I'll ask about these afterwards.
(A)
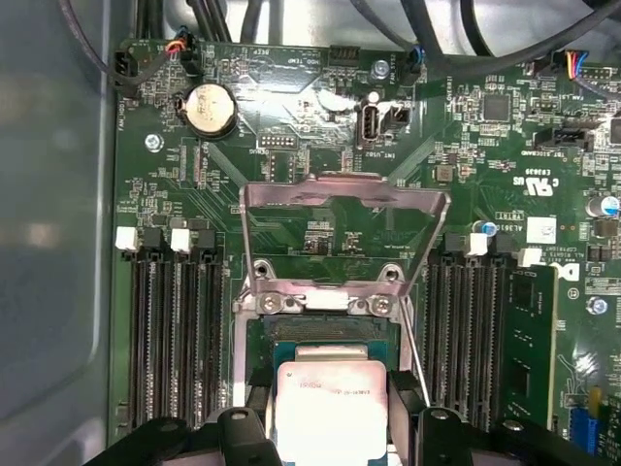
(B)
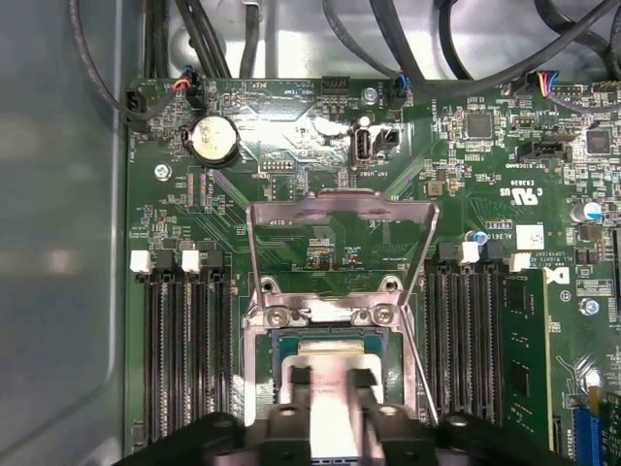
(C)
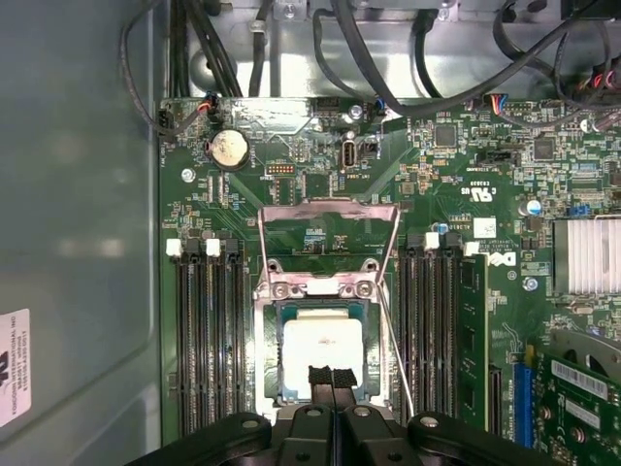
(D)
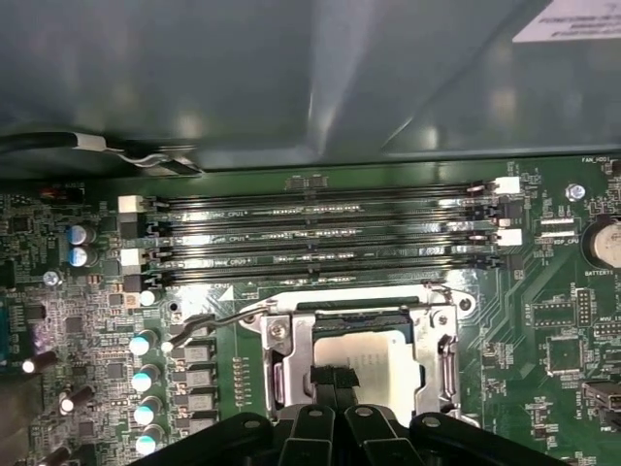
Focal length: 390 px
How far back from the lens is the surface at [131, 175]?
Around 16.4 centimetres.

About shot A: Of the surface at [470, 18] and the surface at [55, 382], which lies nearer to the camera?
The surface at [55, 382] is in front.

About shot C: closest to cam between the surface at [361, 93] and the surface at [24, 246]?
It's the surface at [24, 246].

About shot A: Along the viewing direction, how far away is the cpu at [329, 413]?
It's roughly 14.3 centimetres from the lens.

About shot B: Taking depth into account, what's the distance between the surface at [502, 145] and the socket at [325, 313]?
It comes to 11.6 centimetres.

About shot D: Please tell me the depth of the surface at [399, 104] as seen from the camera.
Somewhere near 9.6 centimetres.

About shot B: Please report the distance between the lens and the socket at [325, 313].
Roughly 17.0 centimetres from the viewpoint.

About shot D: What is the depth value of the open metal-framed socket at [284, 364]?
I'd say 16.2 centimetres.

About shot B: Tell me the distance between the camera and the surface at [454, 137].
That's 18.2 centimetres.

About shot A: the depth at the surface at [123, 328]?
It's 16.2 centimetres away.

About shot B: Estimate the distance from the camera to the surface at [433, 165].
Depth: 18.1 centimetres.

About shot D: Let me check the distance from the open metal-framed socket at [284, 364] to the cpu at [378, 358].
~4.0 centimetres

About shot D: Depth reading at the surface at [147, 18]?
6.2 centimetres or so.

